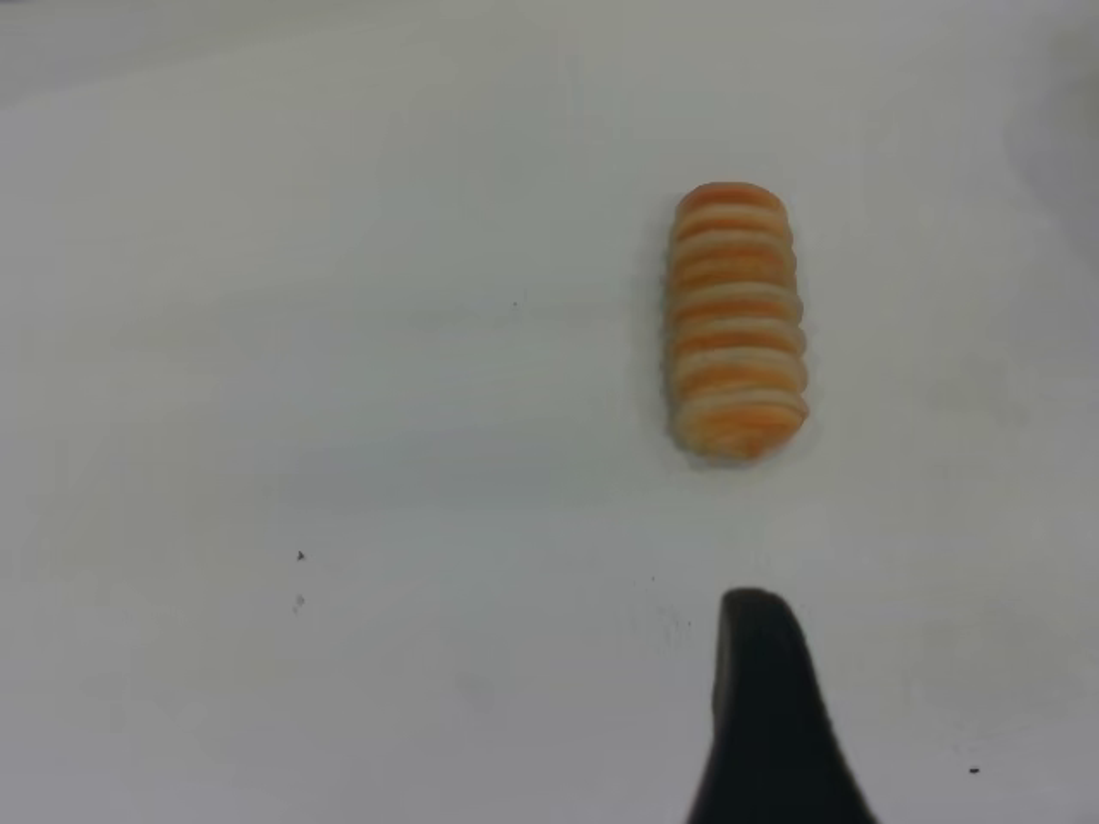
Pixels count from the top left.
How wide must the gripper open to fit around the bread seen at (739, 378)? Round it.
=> 6 cm
